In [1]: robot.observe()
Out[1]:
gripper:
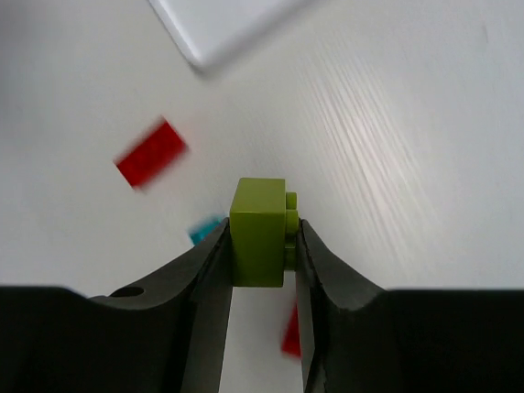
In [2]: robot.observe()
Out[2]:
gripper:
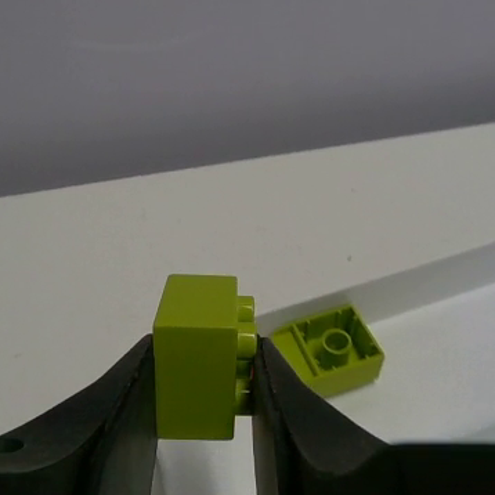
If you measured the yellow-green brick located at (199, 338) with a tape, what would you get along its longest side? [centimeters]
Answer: ~4.2 centimetres.
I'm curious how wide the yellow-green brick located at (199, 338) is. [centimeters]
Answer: ~2.4 centimetres.
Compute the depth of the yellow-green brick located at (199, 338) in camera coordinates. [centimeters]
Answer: ~12.3 centimetres.
